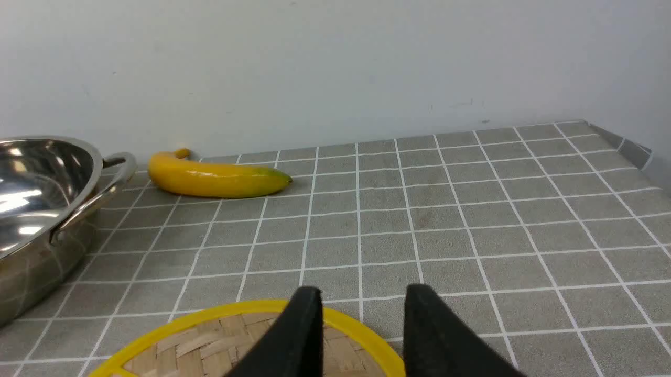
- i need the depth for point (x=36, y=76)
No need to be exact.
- About 54 centimetres
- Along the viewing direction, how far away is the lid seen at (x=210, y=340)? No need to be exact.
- About 31 centimetres
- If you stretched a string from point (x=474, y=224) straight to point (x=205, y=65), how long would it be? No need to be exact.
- About 34 centimetres
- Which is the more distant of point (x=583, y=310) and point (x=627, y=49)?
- Point (x=627, y=49)
